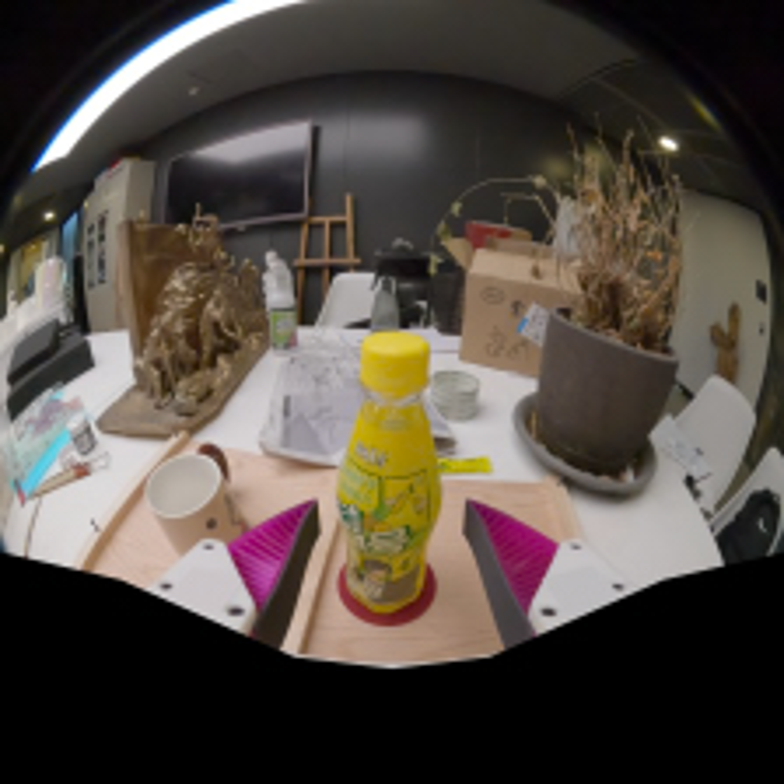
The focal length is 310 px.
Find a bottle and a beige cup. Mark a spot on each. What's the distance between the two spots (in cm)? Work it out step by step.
Bottle: pixel (386, 477), depth: about 14.4 cm
Beige cup: pixel (190, 495), depth: about 25.5 cm
Gap in the image plane: about 22.0 cm
Depth gap = 25.5 - 14.4 = 11.1 cm
Straight-line distance = sqrt(gap in the image plane^2 + depth gap^2) = sqrt(22.0^2 + 11.1^2) = 24.6 cm
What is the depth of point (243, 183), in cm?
182.9
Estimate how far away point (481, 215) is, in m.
2.029
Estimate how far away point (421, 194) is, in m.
1.986
